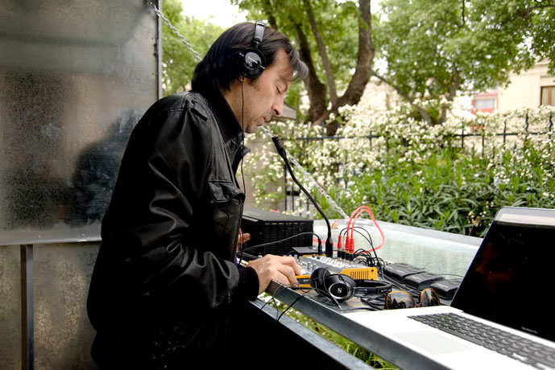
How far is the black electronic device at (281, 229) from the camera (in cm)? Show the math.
Endpoints: (241, 229), (313, 229)
Actual size ≈ 32.6 cm
Size in pixels = 313 − 241 = 72 px
Focal length ≈ 460 px
Distance = focal length × actual size / size in pixels = 460 × 32.6 / 72 = 208.3 cm
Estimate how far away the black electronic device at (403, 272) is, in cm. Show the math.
Endpoints: (387, 264), (424, 272)
Actual size ≈ 13.7 cm
Size in pixels = √((424 − 387)² + (272 − 264)²) = 38 px
Distance = focal length × actual size / size in pixels = 460 × 13.7 / 38 = 165.8 cm
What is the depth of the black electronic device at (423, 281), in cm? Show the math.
Endpoints: (403, 283), (443, 277)
Actual size ≈ 13.5 cm
Size in pixels = √((443 − 403)² + (283 − 277)²) = 40 px
Distance = focal length × actual size / size in pixels = 460 × 13.5 / 40 = 155.2 cm
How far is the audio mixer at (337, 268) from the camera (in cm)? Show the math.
Endpoints: (297, 277), (378, 275)
Actual size ≈ 27.9 cm
Size in pixels = √((378 − 297)² + (277 − 275)²) = 81 px
Distance = focal length × actual size / size in pixels = 460 × 27.9 / 81 = 158.4 cm
